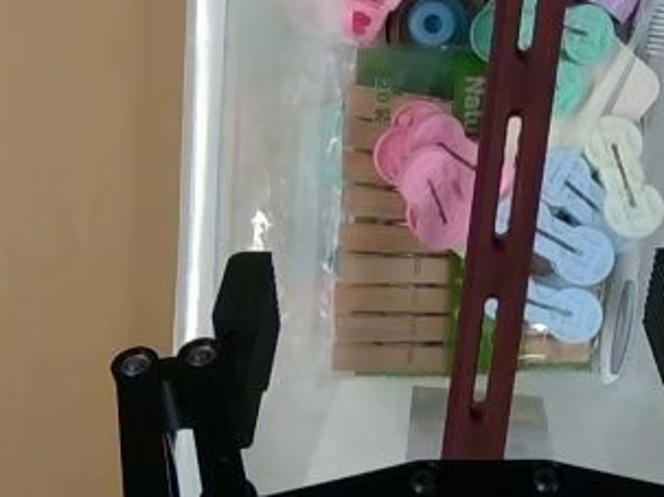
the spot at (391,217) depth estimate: 389 millimeters
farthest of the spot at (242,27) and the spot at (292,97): the spot at (292,97)
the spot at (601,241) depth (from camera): 366 millimeters
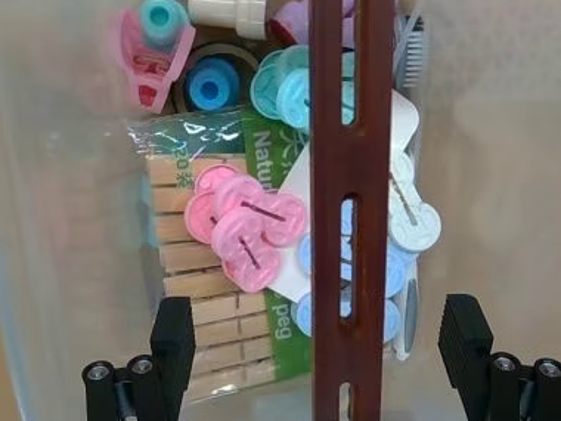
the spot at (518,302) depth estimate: 359 millimeters
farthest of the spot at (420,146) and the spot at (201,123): the spot at (420,146)
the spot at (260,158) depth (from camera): 283 millimeters
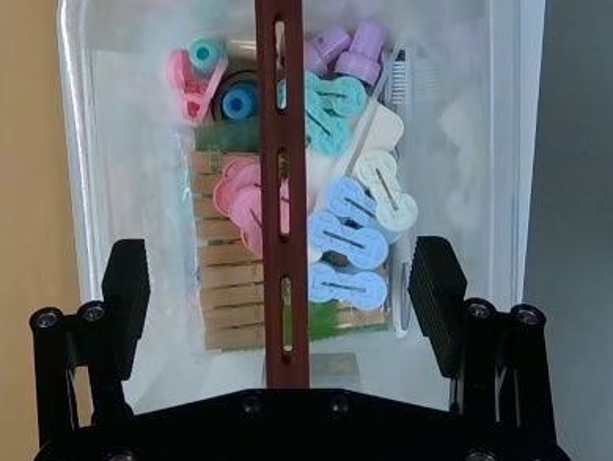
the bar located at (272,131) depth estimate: 243 millimeters
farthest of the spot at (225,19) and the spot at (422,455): the spot at (225,19)
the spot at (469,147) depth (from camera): 417 millimeters
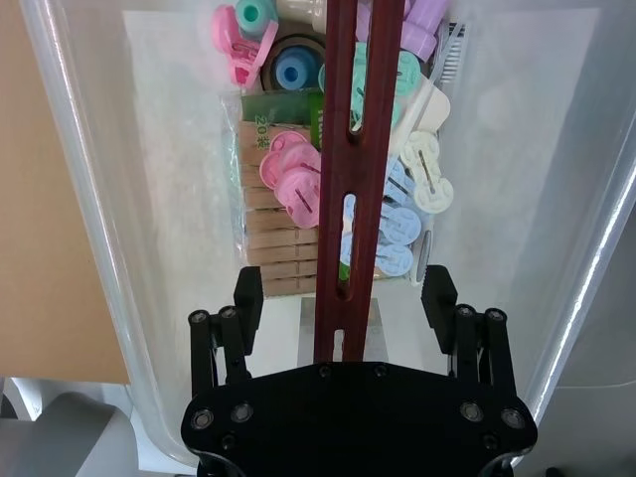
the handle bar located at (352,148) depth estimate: 123 millimeters
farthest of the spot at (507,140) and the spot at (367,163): the spot at (507,140)
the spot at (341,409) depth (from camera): 109 millimeters
